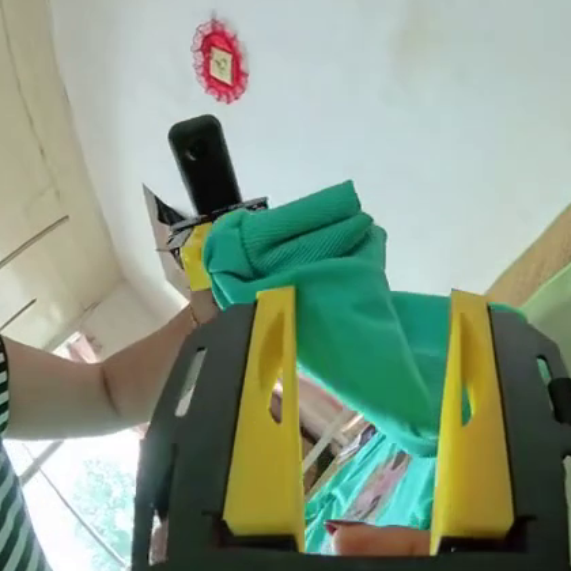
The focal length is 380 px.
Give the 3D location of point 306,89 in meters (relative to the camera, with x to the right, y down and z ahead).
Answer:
(0.045, -0.596, 1.074)

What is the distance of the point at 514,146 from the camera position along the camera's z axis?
28.35 inches

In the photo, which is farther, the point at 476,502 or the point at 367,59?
the point at 367,59

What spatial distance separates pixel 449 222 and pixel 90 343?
4719 millimetres

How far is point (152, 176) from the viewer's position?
231.0cm

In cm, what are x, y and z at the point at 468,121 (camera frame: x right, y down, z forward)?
(41.4, -39.3, 77.3)

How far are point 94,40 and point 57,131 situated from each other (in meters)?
1.36

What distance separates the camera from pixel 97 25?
5.749 feet

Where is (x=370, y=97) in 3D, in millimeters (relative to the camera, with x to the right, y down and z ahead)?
(212, -509, 935)

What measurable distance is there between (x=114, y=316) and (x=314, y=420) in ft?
9.83

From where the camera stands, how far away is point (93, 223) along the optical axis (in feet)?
12.89

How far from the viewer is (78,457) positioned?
3.94m

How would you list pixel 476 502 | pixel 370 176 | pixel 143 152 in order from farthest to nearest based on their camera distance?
pixel 143 152 > pixel 370 176 > pixel 476 502

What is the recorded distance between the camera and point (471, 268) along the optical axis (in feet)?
3.36

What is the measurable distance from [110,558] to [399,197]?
480.7 centimetres

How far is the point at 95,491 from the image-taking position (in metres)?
3.80

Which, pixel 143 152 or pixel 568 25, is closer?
pixel 568 25

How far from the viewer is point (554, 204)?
724 millimetres

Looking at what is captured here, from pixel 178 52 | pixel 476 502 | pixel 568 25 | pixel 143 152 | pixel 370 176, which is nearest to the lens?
pixel 476 502

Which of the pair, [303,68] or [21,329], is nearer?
[303,68]

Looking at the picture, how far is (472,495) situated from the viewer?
56mm

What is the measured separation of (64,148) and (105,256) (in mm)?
1546

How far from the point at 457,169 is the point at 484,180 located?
7.7 cm
